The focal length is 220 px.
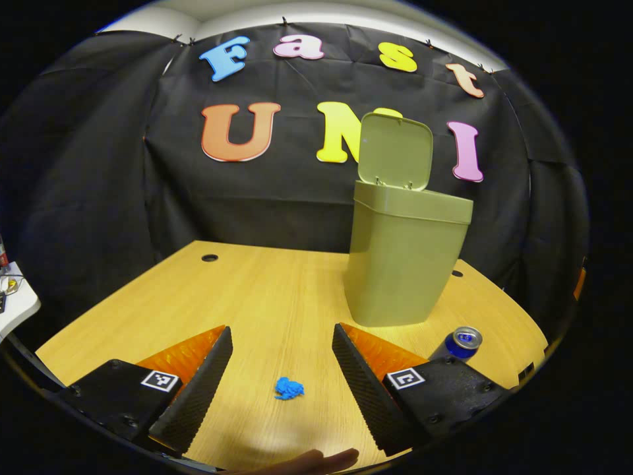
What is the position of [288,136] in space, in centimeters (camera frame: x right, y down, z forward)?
(-8.6, -40.8, 66.8)

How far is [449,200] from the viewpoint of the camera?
26.3cm

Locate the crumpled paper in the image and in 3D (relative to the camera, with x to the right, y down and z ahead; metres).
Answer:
(289, 388), at (-0.024, 0.206, 0.192)

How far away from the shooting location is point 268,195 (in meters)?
0.71

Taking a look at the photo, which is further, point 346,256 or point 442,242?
point 346,256

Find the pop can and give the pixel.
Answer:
(458, 342)

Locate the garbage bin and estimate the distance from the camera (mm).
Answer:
(402, 264), 297 mm

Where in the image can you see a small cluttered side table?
[11, 300]

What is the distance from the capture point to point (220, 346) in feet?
0.33

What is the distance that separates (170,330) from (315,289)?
0.991 feet

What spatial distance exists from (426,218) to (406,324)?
21.8 cm

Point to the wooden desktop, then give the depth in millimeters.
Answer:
(260, 290), 409 millimeters

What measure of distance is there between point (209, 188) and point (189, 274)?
1.304 ft

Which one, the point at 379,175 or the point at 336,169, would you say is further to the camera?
the point at 336,169

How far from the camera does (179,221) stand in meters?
0.69

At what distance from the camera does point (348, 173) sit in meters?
0.72

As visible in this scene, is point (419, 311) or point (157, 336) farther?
point (419, 311)

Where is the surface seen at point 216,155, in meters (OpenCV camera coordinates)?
(-0.346, -0.342, 0.643)

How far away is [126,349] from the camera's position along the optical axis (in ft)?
0.55

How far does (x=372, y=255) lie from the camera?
30.5 cm

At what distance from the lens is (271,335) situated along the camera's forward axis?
0.29 meters

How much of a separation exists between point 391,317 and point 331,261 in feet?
0.93
